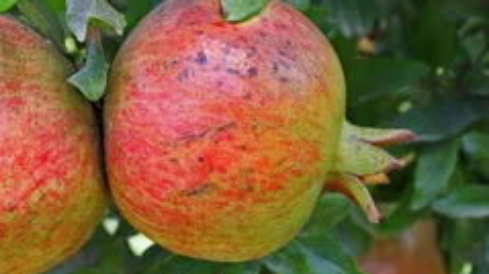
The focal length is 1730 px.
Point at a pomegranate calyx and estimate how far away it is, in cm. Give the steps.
Pixel: (365, 164)
Edges: (350, 199), (379, 129)
Size in pixels = √((379 − 350)² + (199 − 129)²) = 76 px
Physical size ≈ 2.5 cm
Depth = focal length × physical size ÷ size in pixels = 1730 × 2.5 ÷ 76 = 56.9 cm
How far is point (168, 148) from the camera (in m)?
0.535
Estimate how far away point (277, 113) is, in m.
0.539
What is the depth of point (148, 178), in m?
0.543
